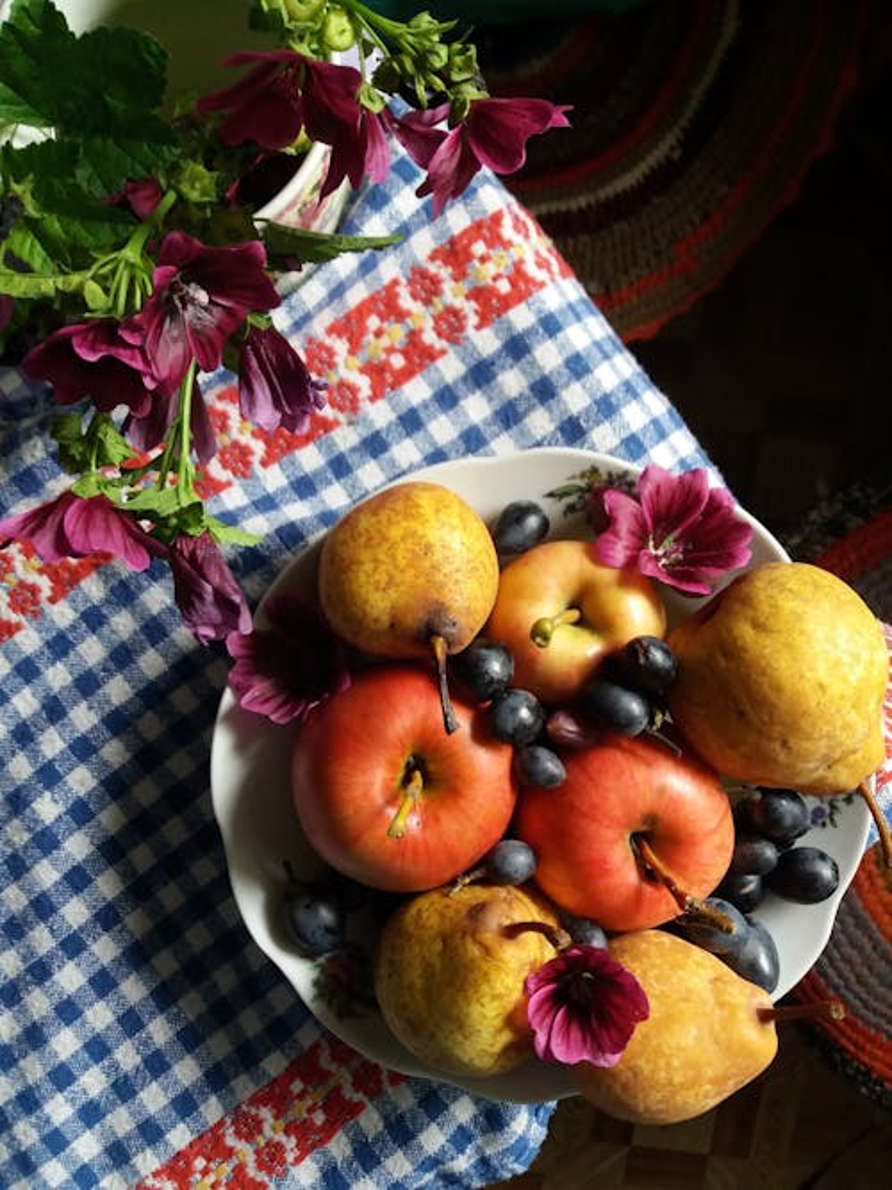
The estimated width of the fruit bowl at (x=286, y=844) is 0.234 metres.
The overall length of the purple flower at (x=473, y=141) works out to 0.047 metres.
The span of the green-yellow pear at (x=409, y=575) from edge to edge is 0.061 metres.
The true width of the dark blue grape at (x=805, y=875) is 0.020 metres.
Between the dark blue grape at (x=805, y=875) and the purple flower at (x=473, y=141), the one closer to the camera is the purple flower.
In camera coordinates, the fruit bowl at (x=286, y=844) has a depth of 0.711 metres.
